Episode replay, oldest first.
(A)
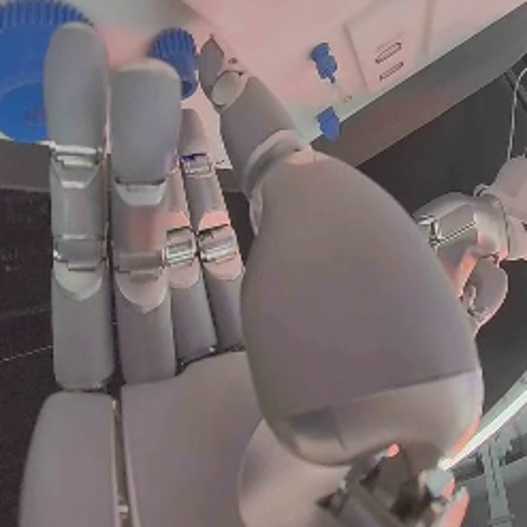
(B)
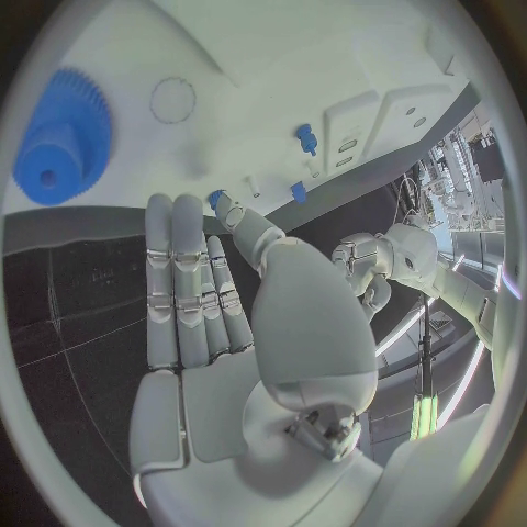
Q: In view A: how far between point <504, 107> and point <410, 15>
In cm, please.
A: 71.1
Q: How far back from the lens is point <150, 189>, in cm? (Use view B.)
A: 9.9
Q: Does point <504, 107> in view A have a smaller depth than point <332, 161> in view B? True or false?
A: false
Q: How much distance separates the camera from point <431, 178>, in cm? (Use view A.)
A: 69.9
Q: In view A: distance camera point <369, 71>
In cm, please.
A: 20.3
